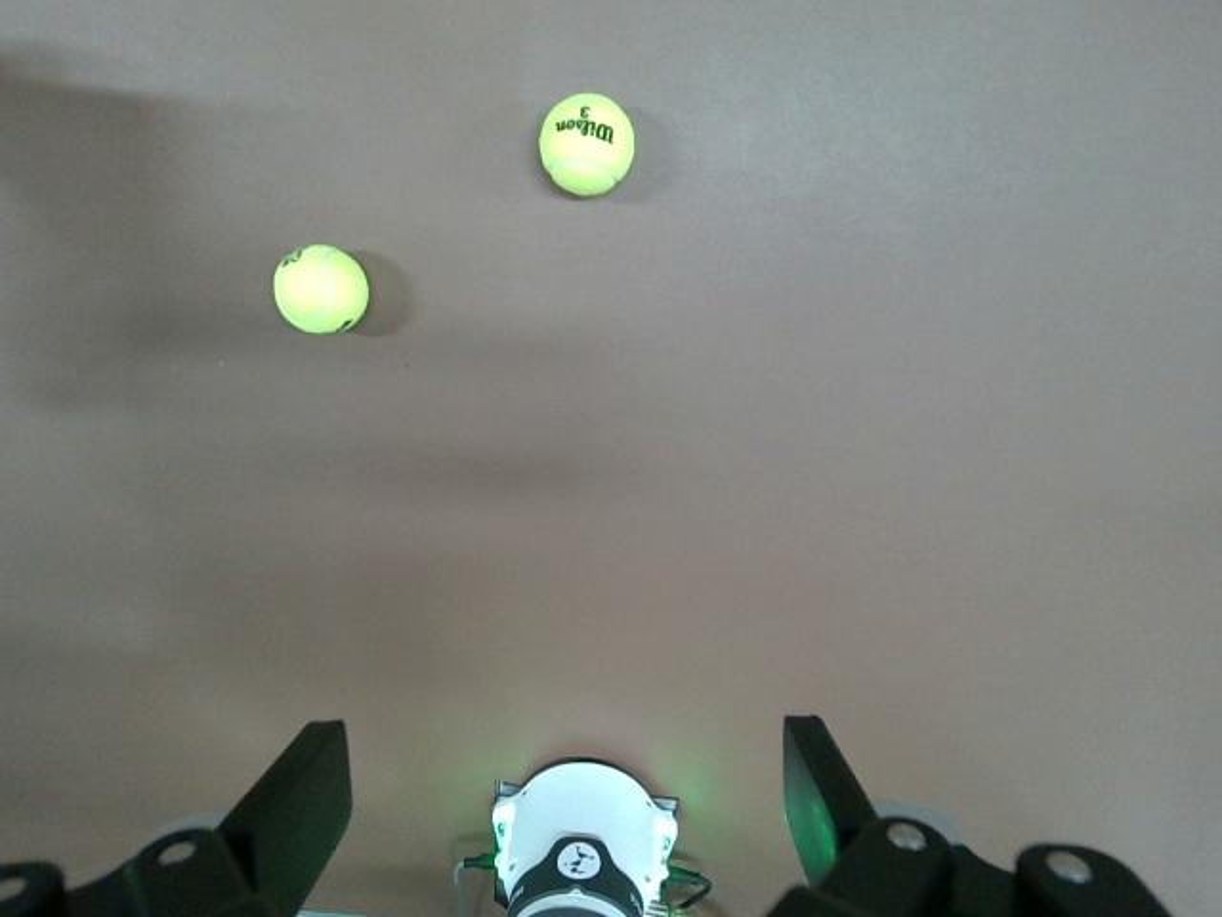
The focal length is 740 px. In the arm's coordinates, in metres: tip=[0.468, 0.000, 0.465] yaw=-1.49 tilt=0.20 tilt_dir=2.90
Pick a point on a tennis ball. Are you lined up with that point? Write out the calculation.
Tennis ball: pixel (587, 144)
Where the gripper would land: (632, 363)
Gap right in the picture ≈ -0.028 m
Gap up in the picture ≈ 0.163 m
Picture right, in the arm's axes = (cos(yaw), sin(yaw)) = (cos(-1.49), sin(-1.49)) = (0.081, -0.997)
Picture up, in the arm's axes = (-sin(yaw), cos(yaw)) = (0.997, 0.081)
Move = gap right × picture right + gap up × picture up = -0.028 × (0.081, -0.997) + 0.163 × (0.997, 0.081) = (0.160, 0.041) m
New position = tip + move = (0.468, 0.000) + (0.160, 0.041) = (0.628, 0.041) m
Length of the move = √(0.160² + 0.041²) = 0.165 m
Lined up (within 0.02 m)? 0.165 ≥ 0.02, so no
